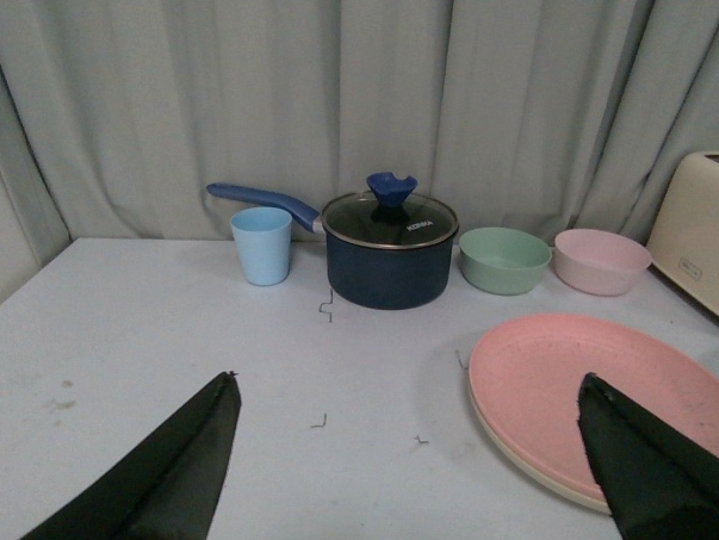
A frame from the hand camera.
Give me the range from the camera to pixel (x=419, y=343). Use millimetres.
approximately 520 millimetres
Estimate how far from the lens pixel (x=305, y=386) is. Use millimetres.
approximately 458 millimetres
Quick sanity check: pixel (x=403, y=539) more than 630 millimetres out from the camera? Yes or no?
no
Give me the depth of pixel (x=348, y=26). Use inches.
approximately 21.1 inches
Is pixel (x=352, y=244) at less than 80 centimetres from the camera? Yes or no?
yes
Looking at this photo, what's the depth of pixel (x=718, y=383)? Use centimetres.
approximately 42.1 centimetres
